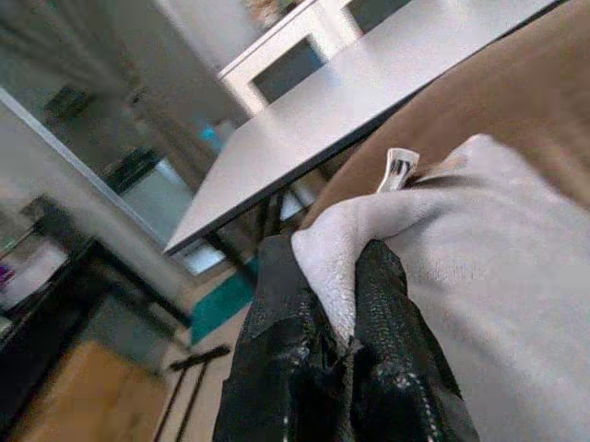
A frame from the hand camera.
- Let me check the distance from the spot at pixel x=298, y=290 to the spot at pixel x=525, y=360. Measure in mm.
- Approx. 62 millimetres.
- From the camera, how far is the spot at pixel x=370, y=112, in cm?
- Approx. 58 centimetres.
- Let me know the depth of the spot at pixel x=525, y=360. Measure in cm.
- Approx. 9 centimetres.
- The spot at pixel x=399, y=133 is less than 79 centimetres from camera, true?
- Yep.
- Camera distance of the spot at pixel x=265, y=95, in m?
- Approx. 1.17 metres.
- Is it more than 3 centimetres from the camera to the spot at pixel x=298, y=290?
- Yep.
